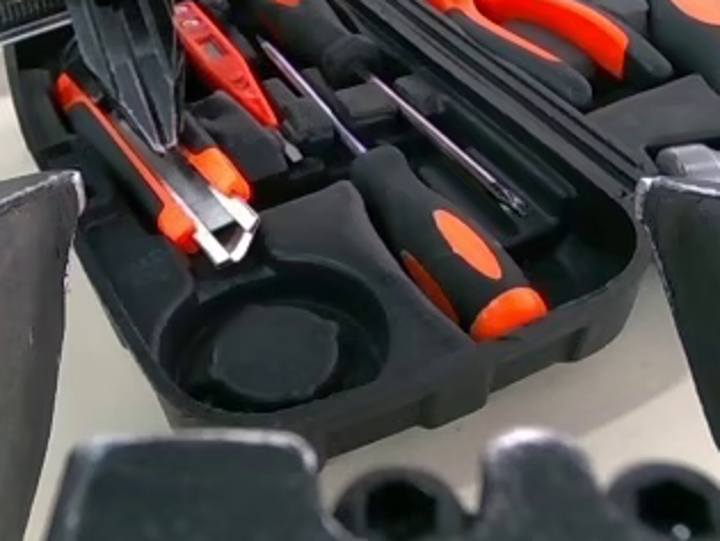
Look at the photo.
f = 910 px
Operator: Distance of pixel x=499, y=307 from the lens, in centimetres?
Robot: 23.2 cm
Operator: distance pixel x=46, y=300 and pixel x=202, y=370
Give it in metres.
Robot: 0.140 m
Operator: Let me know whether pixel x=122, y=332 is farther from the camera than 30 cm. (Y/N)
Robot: N
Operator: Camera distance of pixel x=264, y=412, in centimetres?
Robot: 22.0 cm
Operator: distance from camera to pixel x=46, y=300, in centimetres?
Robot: 8.9 cm
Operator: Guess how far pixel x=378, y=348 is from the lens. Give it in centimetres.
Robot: 22.9 cm
